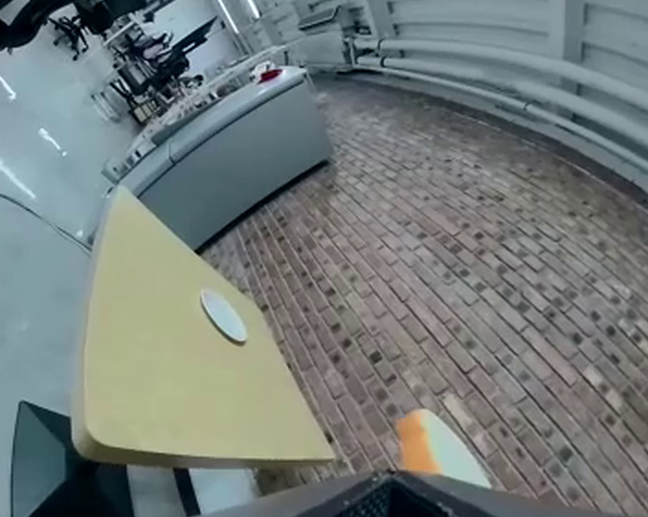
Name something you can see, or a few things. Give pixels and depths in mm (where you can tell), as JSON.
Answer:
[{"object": "table", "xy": [162, 382], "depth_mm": 351}, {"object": "plate", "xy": [228, 316], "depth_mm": 712}, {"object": "bread", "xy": [432, 444]}]

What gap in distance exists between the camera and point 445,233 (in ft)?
3.804

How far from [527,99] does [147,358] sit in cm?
218.4

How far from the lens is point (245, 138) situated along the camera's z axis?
164.7 centimetres

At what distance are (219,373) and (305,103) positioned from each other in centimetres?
162.3

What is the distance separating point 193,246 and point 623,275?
7.603 feet

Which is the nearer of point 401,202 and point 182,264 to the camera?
point 182,264

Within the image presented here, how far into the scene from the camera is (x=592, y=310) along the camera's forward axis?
2.208 feet

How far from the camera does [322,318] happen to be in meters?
1.154

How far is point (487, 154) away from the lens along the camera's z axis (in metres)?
1.415

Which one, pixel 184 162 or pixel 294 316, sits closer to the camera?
pixel 294 316

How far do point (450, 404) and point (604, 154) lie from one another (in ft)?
5.535

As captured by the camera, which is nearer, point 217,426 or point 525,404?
point 217,426

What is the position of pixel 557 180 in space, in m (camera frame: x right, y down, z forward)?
(1.122, -0.467, 1.109)

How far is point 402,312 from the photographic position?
3.285ft

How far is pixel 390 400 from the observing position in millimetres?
810

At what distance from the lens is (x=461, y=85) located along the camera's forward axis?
1.787 m

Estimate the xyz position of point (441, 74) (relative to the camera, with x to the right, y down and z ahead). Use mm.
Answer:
(817, -1489, 1946)
